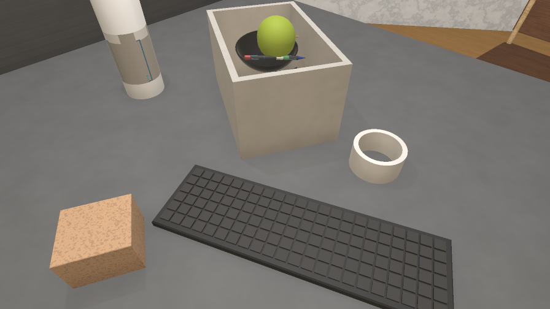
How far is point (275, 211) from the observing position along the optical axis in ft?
1.596

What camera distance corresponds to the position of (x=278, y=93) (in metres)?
0.503

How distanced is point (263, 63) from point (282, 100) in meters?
0.186

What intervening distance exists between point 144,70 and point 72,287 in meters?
0.453

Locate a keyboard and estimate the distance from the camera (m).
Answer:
(313, 241), 0.446 m

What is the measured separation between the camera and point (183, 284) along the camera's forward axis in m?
0.418

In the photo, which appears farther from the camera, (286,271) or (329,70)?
(329,70)

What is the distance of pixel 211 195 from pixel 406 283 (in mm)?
314

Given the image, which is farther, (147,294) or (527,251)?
(527,251)

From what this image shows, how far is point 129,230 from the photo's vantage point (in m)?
0.405

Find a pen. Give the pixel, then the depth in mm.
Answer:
[272, 57], 600 mm

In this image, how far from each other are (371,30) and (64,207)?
3.135 ft

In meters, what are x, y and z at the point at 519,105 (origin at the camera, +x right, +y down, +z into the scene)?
(0.568, -0.115, 0.712)

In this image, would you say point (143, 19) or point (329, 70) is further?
point (143, 19)

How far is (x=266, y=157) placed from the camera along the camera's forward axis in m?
0.589

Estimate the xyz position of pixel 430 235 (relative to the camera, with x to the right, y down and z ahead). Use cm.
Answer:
(23.2, 12.1, 45.7)

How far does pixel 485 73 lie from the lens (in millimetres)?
809

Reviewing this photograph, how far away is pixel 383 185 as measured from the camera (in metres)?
0.542

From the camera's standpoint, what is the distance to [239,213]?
1.584ft

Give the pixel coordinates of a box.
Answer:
(99,241)
